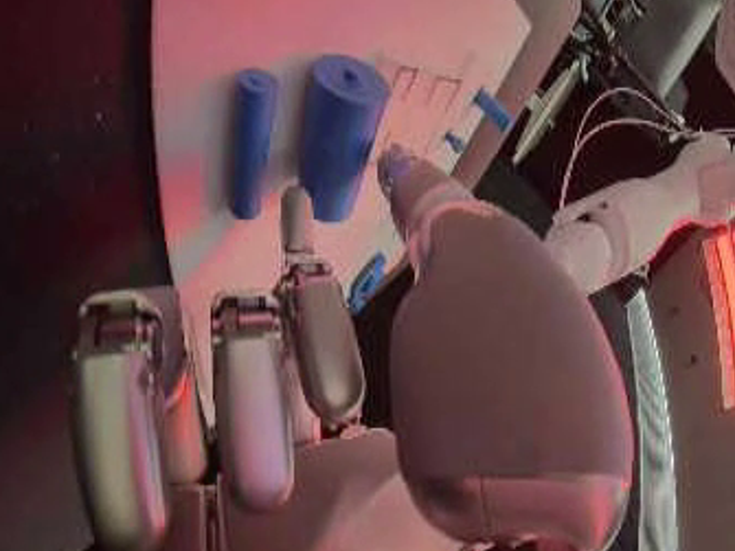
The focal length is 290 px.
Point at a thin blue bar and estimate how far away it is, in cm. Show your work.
Location: (253, 137)
Edges: (245, 218), (255, 72)
Apparent span = sqrt((255 - 245)^2 + (218 - 72)^2) = 146 px
True span ≈ 4.7 cm
Distance from the camera = focal length * true span / apparent span = 290 * 4.7 / 146 = 9.3 cm
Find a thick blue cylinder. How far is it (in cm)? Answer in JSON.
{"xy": [341, 132], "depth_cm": 10.7}
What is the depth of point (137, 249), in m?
0.10
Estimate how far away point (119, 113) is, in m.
0.07
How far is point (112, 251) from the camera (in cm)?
9.1
